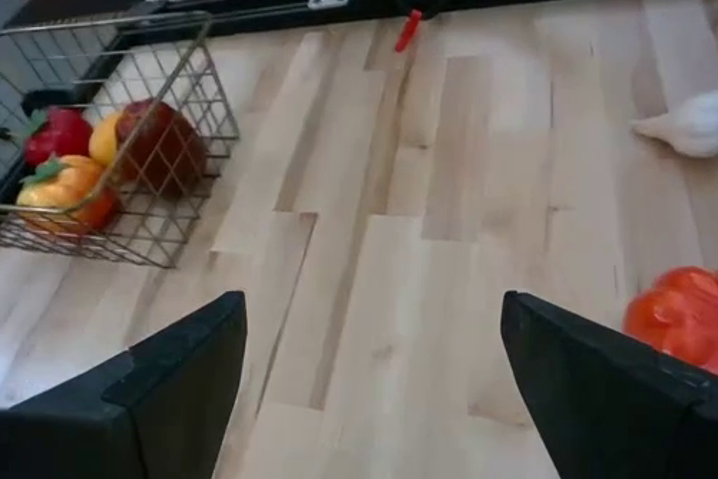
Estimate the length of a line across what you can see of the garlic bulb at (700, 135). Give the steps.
True size: about 4.6 cm
Endpoints: (685, 99), (709, 157)
Apparent size = sqrt((709 - 685)^2 + (157 - 99)^2) = 63 px
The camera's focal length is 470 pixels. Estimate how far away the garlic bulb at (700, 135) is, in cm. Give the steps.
Distance = focal length * true size / apparent size = 470 * 4.6 / 63 = 34.3 cm
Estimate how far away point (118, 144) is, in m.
0.40
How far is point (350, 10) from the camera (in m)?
0.54
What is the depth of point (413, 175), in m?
0.39
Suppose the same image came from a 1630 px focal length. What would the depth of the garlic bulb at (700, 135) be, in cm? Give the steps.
Distance = focal length * true size / apparent size = 1630 * 4.6 / 63 = 119.0 cm
